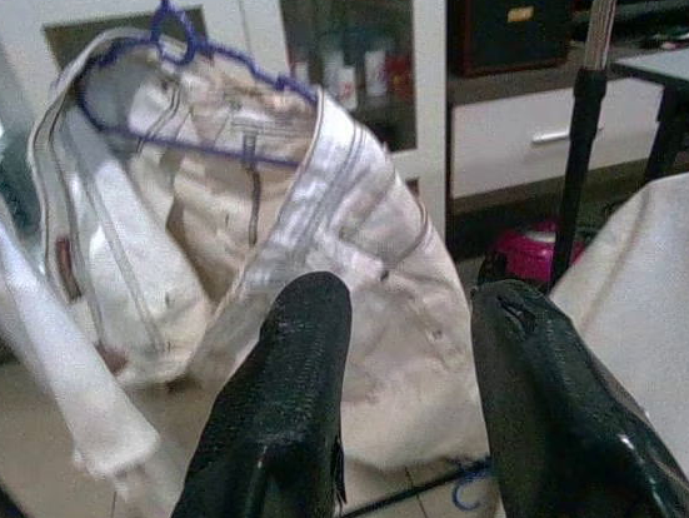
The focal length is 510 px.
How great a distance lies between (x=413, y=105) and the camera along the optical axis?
96.9 centimetres

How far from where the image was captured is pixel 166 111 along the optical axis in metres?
0.43

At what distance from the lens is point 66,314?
12.13 inches

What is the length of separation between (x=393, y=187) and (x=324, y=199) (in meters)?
0.05

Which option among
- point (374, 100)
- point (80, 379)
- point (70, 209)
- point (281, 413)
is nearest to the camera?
point (281, 413)

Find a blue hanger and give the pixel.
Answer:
(165,0)

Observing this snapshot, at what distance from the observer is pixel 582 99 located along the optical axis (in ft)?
1.73

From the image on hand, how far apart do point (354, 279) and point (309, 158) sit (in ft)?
0.34

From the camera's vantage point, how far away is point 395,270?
389 mm

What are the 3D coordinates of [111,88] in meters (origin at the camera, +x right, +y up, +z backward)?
(-0.193, 0.142, -0.426)

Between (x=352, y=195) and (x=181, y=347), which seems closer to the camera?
(x=352, y=195)

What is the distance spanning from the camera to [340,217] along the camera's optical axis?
0.35 m

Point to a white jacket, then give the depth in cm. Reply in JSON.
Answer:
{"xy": [279, 249], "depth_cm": 34.7}

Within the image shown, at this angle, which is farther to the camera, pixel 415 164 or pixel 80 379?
pixel 415 164

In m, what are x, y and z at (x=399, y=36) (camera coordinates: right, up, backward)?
(0.101, 0.405, -0.914)

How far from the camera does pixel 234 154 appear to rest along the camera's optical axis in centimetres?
40.6

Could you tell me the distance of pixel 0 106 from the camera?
2.727 ft

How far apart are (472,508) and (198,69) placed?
2.716 ft

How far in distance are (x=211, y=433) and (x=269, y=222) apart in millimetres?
392
